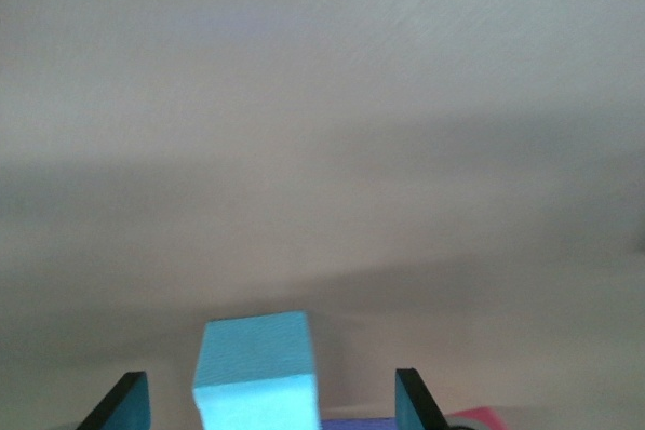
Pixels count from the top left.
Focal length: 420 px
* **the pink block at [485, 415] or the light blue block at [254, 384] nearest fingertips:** the light blue block
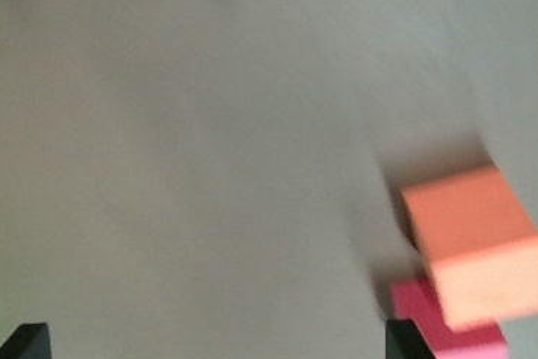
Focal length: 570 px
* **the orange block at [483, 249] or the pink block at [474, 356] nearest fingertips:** the orange block
